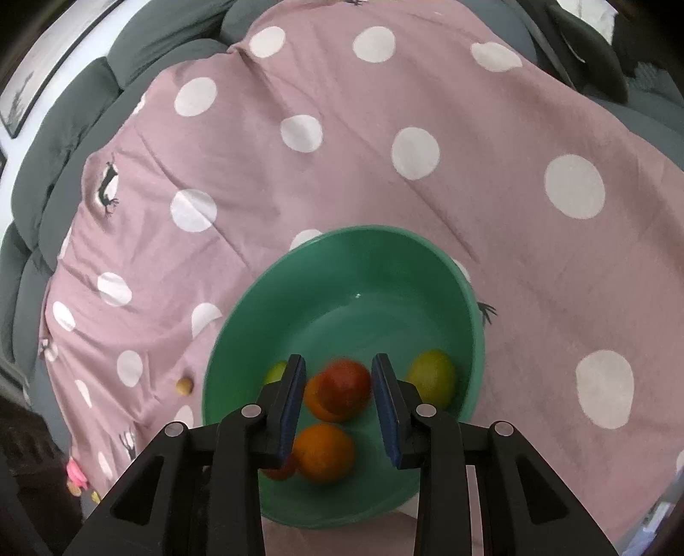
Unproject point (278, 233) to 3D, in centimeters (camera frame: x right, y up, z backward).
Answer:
(-9.4, 8.8, -37.8)

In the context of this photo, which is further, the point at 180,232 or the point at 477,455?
the point at 180,232

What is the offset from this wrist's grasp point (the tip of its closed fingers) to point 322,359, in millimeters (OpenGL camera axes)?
(-18, -24, -105)

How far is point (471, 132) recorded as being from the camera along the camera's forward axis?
0.231 meters

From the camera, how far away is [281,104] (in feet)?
1.063

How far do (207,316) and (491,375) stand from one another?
1.310ft

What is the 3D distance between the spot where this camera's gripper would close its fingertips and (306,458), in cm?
7.9

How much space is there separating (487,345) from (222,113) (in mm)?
422

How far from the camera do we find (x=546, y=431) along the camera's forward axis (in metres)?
0.122

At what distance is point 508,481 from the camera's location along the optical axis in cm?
4.6

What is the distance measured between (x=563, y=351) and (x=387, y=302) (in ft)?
0.520

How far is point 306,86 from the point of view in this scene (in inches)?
12.02

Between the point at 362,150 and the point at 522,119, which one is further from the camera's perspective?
the point at 362,150

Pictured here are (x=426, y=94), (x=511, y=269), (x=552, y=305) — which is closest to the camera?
(x=552, y=305)

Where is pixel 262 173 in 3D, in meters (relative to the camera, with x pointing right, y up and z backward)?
(-0.114, 0.173, -0.344)

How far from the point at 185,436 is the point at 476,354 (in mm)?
114

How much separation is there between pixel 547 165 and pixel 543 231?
2.90 inches

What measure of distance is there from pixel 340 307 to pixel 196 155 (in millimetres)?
290

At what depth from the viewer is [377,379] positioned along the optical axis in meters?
0.104

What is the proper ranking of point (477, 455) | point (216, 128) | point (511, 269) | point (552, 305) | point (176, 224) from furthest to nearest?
point (176, 224), point (216, 128), point (511, 269), point (552, 305), point (477, 455)

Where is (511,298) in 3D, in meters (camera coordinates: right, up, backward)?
(0.151, -0.005, -0.198)

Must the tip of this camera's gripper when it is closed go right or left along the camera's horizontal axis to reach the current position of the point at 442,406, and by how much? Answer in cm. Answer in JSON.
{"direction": "right", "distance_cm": 6.1}

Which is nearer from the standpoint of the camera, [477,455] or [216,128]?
[477,455]

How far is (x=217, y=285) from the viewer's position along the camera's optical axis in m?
0.383

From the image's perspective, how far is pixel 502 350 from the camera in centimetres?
17.7

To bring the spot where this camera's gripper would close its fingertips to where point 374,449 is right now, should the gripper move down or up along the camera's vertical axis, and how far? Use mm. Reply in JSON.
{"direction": "down", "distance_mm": 74}

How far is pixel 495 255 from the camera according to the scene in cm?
22.8
